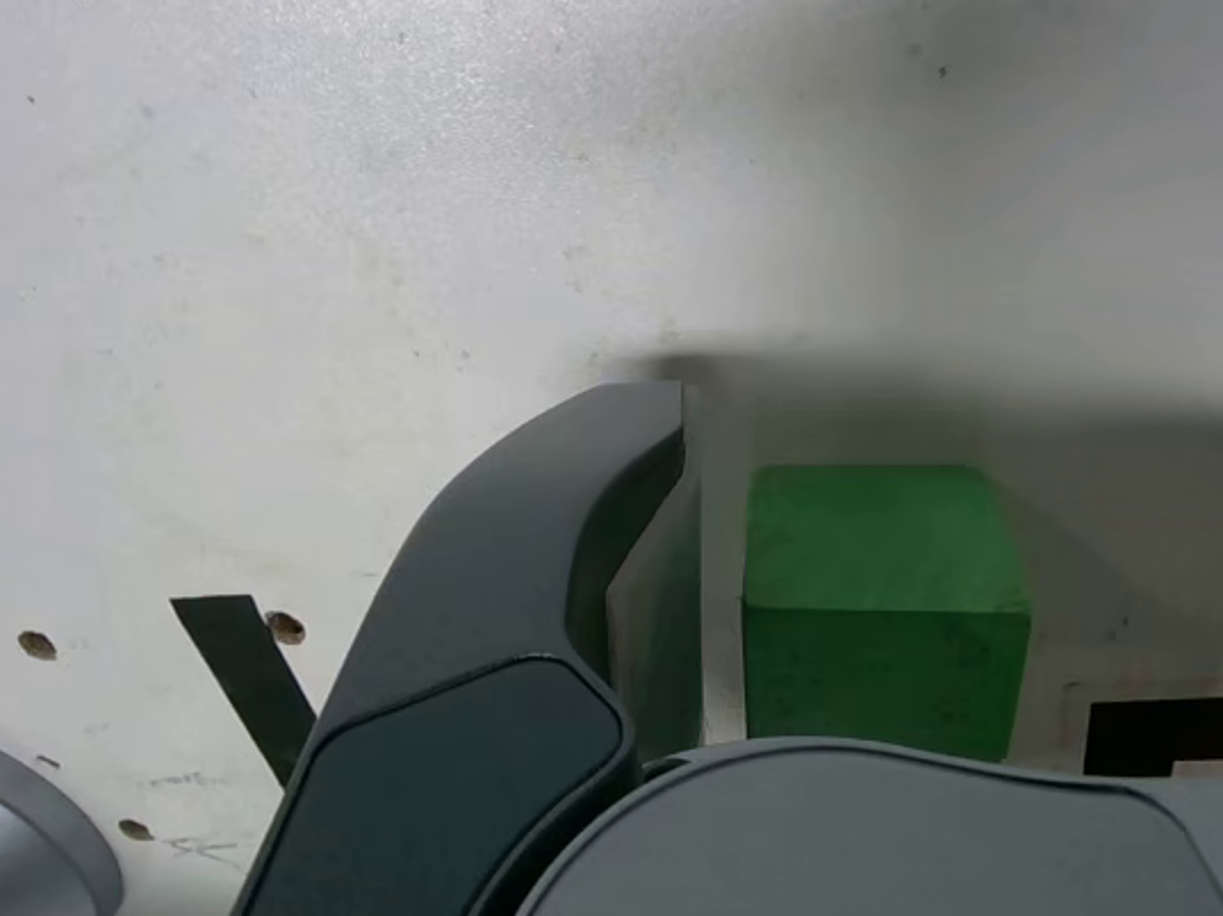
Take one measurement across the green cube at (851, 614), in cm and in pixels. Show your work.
True size ≈ 3.6 cm
Endpoints: (745, 614), (1028, 614)
Size in the image = 1028 - 745 = 283 px
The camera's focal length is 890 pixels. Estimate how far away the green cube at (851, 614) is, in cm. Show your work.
Depth = focal length · true size / size in the image = 890 · 3.6 / 283 = 11.3 cm
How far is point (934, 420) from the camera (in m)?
0.143
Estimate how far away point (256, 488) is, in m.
0.170
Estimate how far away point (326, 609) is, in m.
0.186
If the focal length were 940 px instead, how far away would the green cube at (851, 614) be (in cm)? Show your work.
Depth = focal length · true size / size in the image = 940 · 3.6 / 283 = 12.0 cm
